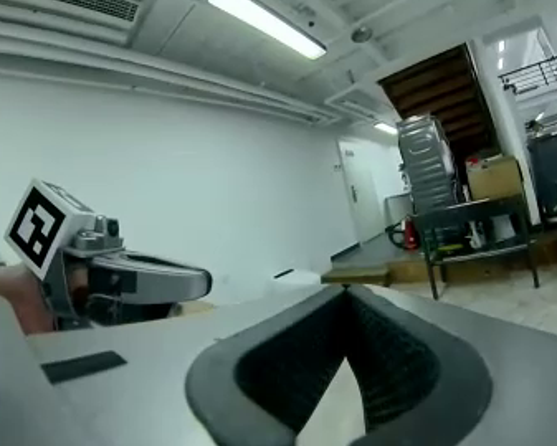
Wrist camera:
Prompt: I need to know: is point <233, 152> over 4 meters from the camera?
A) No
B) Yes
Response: A) No

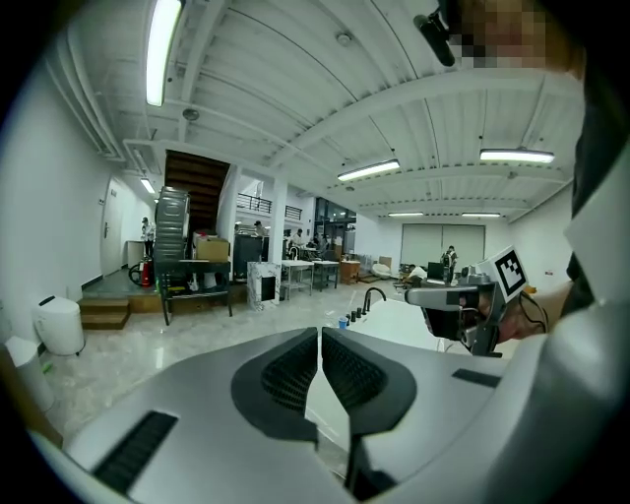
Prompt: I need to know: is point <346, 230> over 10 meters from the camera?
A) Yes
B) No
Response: B) No

